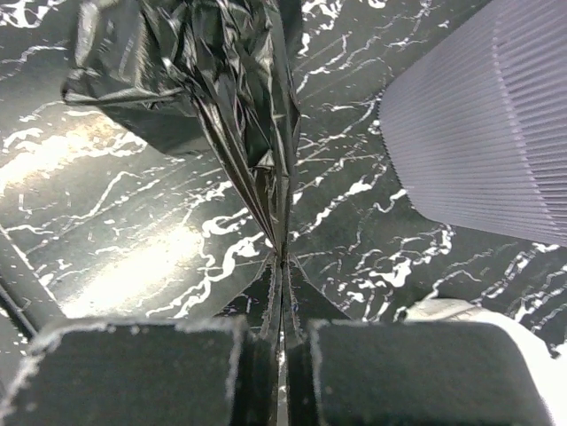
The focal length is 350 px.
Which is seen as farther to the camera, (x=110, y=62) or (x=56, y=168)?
(x=56, y=168)

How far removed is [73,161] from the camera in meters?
0.363

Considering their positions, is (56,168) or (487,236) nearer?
(56,168)

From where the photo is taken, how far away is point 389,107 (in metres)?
0.404

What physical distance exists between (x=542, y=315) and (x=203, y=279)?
1.616 ft

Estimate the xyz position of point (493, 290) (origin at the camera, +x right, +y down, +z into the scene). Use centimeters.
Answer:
(29.3, 10.4, 48.6)

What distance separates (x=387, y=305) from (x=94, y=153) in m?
0.392

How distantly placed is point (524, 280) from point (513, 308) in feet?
0.140

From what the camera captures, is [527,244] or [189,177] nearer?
[189,177]

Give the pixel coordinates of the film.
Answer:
(222,72)

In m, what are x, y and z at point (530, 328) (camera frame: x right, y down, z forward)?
(0.357, 0.164, 0.503)

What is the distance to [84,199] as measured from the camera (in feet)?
1.203

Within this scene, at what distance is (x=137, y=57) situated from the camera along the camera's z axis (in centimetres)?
11.7

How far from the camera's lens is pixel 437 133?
329mm

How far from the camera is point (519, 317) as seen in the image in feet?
1.635

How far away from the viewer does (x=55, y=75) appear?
0.355 metres

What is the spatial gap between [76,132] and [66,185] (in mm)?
56

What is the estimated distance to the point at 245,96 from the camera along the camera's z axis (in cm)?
11.3
